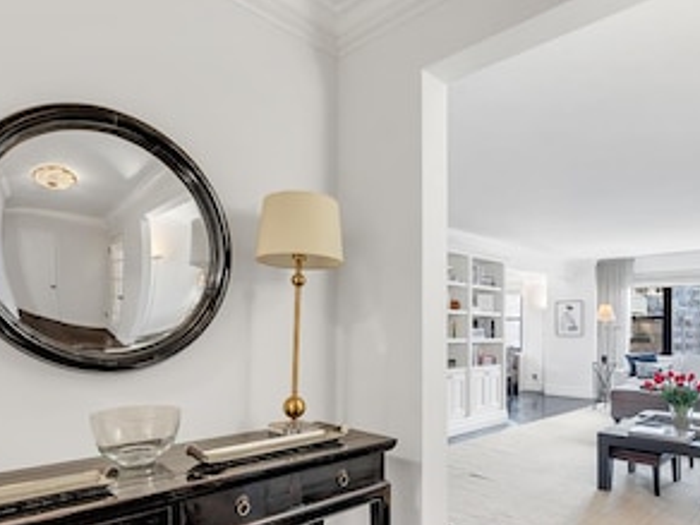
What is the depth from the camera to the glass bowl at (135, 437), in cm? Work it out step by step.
Opposite edges: (89, 422), (180, 422)
True size parallel to the image plane ≈ 26.0 cm
Size in the image = 180 - 89 = 91 px
Focal length ≈ 510 px
Depth = focal length * true size / size in the image = 510 * 26.0 / 91 = 145.7 cm
